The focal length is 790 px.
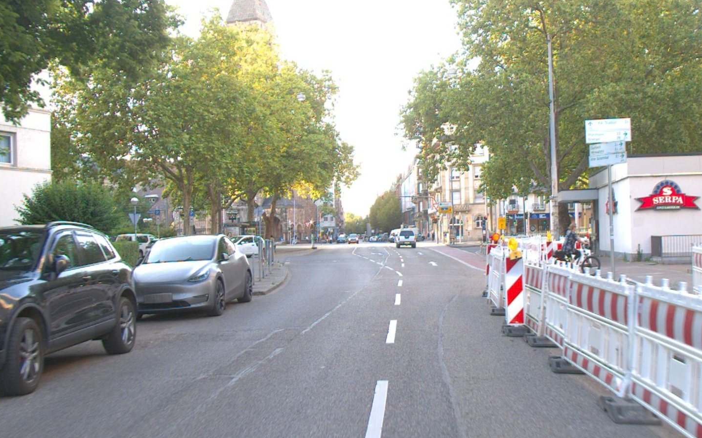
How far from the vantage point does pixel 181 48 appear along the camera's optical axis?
1712 centimetres

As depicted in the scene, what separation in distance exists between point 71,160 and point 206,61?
16.0 m

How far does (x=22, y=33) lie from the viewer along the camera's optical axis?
49.9ft

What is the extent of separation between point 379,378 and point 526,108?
109 feet

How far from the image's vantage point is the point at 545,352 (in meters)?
10.5

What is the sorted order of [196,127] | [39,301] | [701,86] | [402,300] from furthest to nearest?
[196,127] → [701,86] → [402,300] → [39,301]

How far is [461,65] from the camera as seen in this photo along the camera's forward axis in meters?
46.7

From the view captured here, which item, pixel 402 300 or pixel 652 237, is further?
pixel 652 237

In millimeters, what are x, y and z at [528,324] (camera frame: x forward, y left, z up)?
(12105, -2758, -1569)

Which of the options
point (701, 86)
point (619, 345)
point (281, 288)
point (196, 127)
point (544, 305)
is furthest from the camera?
point (196, 127)

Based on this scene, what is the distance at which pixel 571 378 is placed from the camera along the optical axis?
340 inches

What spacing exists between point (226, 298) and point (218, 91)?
42394mm

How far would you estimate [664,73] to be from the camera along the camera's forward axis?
46.5 meters

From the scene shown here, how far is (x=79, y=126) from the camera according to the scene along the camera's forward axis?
57.9 m

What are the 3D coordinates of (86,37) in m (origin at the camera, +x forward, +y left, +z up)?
(17.83, 5.80, 3.80)

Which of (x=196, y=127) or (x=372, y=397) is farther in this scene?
(x=196, y=127)

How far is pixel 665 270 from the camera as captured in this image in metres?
27.3

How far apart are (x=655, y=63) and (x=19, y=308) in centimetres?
3934

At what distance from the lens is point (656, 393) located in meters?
6.42

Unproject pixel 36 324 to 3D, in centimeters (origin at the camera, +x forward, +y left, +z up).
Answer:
(844, 326, -105)

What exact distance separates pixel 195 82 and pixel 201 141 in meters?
4.96

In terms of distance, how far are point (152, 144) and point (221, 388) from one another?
4530 centimetres
